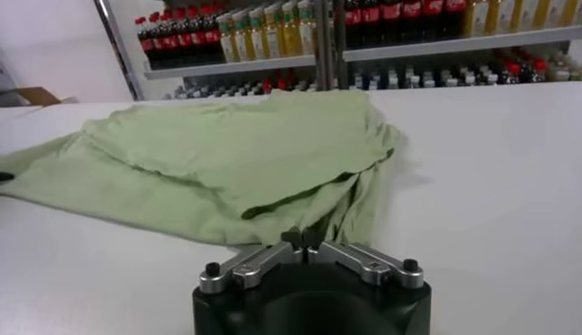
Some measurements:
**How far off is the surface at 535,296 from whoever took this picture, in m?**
0.186 m

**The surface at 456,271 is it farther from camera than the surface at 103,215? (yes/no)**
no

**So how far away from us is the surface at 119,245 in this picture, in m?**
0.278 m

